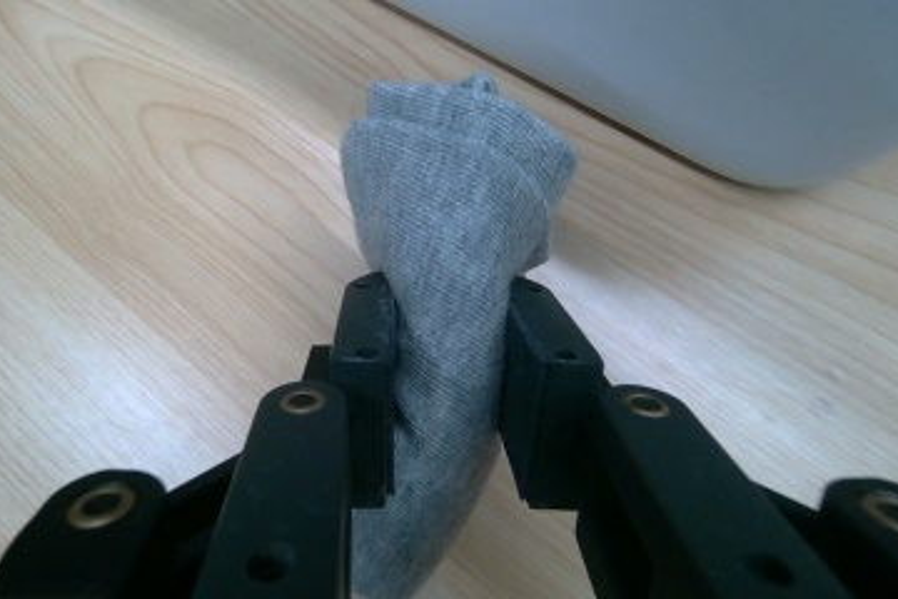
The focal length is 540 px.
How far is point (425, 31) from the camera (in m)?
0.167
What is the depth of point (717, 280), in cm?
14.0
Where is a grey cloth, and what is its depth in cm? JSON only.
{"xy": [460, 165], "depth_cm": 8.2}
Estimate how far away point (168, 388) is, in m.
0.140
